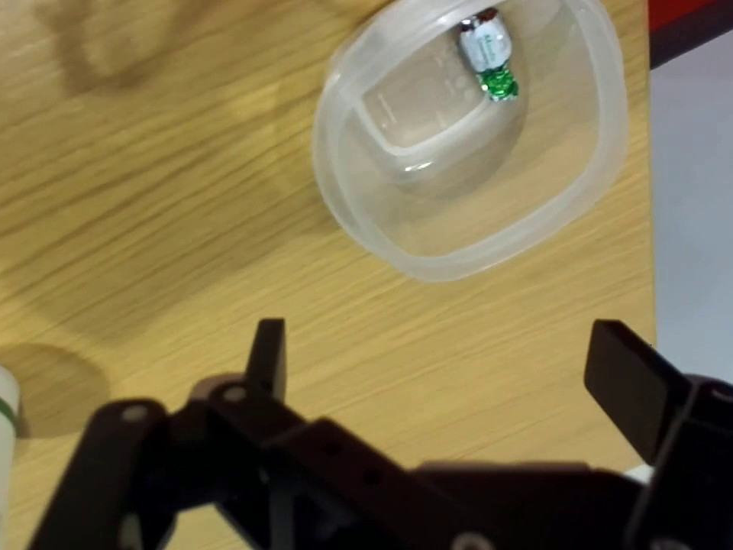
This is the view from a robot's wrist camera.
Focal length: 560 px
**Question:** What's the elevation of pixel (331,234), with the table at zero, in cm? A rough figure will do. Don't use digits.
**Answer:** Zero centimetres.

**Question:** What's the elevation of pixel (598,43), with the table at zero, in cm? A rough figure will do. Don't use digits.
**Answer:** Seven centimetres.

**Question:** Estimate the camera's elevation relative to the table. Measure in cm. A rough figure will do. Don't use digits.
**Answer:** Twenty-five centimetres.

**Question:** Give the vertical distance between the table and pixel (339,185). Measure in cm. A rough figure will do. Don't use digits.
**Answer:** Seven centimetres.

